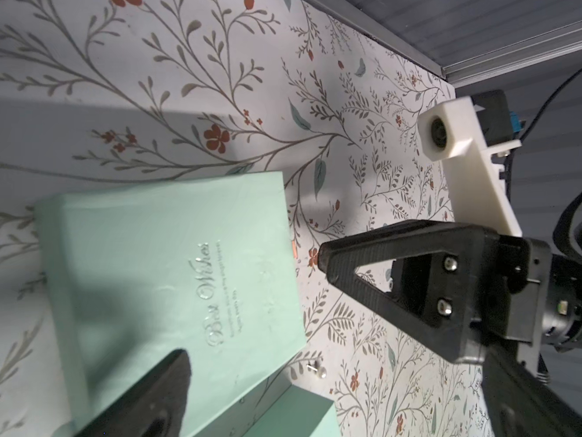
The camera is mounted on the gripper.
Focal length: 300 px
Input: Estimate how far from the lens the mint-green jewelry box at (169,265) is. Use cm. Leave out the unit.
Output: 10.9
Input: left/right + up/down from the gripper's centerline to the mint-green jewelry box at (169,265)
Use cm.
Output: 6.1 to the left, 1.7 up
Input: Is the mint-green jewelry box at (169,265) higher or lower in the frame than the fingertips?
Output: higher
